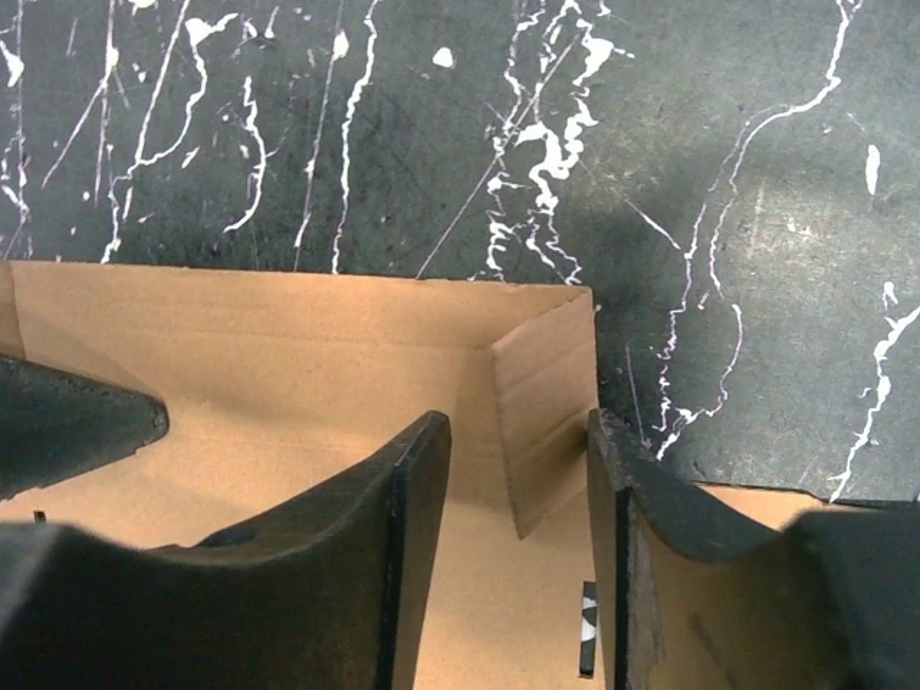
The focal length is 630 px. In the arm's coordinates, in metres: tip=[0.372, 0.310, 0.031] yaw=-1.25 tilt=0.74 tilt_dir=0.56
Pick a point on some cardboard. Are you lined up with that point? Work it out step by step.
Cardboard: pixel (296, 362)
Going straight down, the gripper lands at: (513, 425)
Error right in the image ≈ -0.064 m
Error up in the image ≈ 0.011 m
Image right, in the arm's axes = (cos(yaw), sin(yaw)) = (cos(-1.25), sin(-1.25)) = (0.315, -0.949)
Image up, in the arm's axes = (-sin(yaw), cos(yaw)) = (0.949, 0.315)
Move = error right · image right + error up · image up = -0.064 · (0.315, -0.949) + 0.011 · (0.949, 0.315) = (-0.010, 0.064) m
Target = tip + move = (0.372, 0.310) + (-0.010, 0.064) = (0.362, 0.374) m
Length of the move = √((-0.010)² + 0.064²) = 0.065 m
Lined up (within 0.02 m)? 0.065 ≥ 0.02, so no
